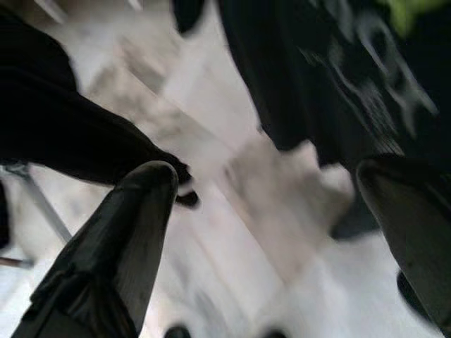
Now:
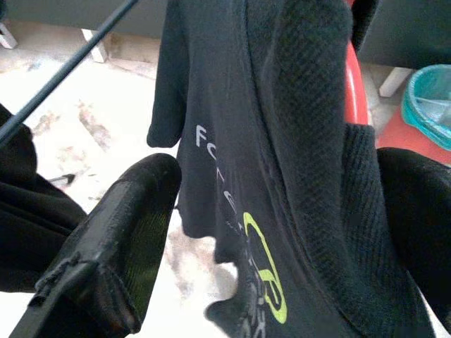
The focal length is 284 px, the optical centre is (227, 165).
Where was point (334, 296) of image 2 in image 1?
out of view
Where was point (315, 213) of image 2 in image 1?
out of view
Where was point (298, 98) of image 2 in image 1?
moved
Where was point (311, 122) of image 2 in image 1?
moved
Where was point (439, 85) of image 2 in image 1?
out of view
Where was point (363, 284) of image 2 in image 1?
out of view
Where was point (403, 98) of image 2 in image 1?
out of view
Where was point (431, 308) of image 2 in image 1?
out of view
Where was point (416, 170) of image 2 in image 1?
out of view
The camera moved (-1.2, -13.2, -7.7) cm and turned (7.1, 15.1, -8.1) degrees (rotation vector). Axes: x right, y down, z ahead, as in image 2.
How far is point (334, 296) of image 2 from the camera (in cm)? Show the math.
In image 1: out of view, so can't triangulate
Estimated depth ≈ 6.9 cm
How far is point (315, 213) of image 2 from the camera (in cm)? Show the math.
In image 1: out of view, so can't triangulate
Estimated depth ≈ 6.7 cm
